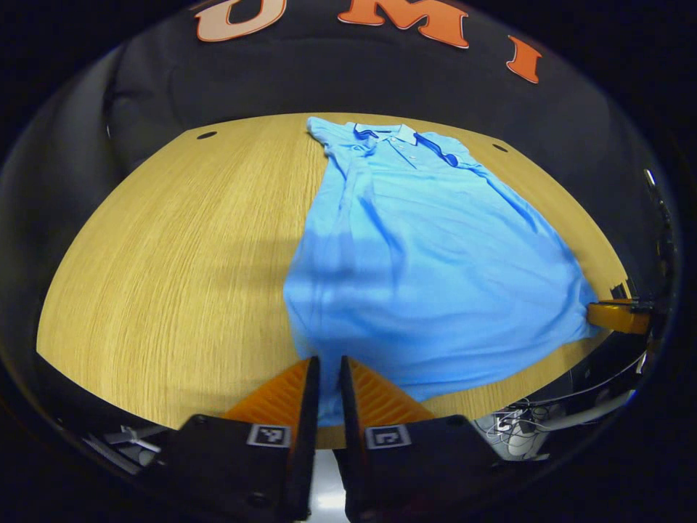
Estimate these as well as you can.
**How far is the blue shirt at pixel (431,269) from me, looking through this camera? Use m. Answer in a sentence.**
Its depth is about 0.209 m.

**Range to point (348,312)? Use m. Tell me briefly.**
About 0.176 m.

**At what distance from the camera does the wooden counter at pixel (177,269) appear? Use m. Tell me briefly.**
Depth: 0.191 m.

